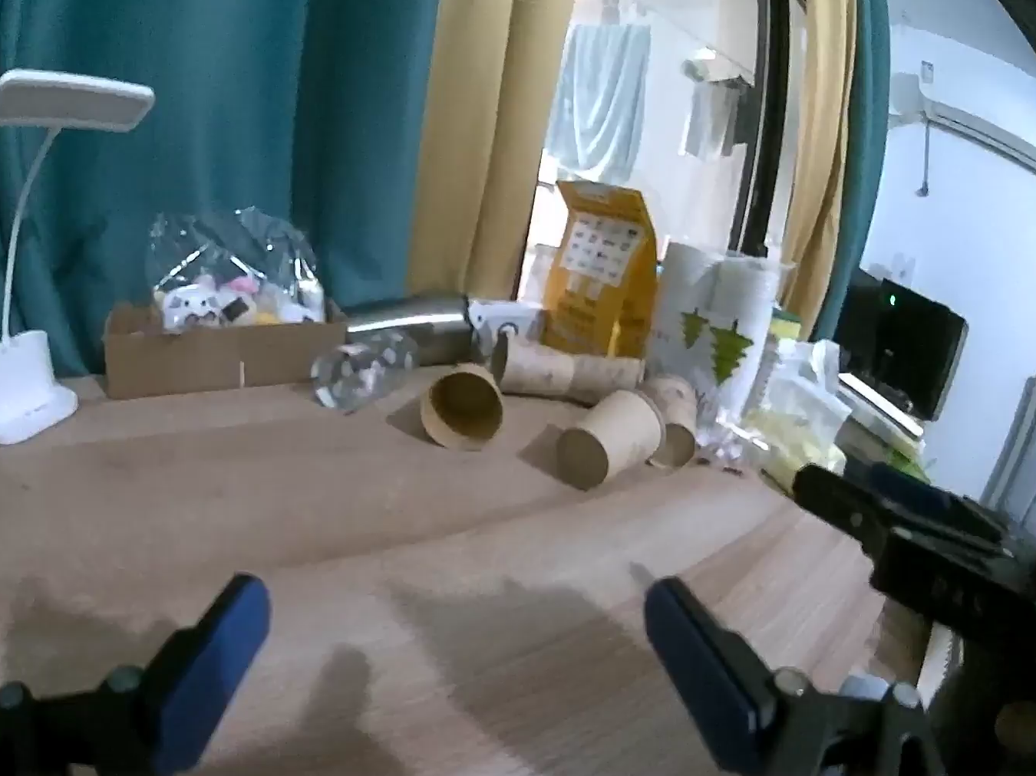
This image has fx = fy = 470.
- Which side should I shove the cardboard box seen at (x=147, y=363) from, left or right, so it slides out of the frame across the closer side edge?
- right
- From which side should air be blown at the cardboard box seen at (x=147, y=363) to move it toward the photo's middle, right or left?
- left
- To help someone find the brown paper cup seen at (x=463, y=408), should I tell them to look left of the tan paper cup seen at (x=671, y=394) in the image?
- yes
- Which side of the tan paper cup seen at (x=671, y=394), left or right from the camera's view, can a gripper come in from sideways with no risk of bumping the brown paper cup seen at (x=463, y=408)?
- right
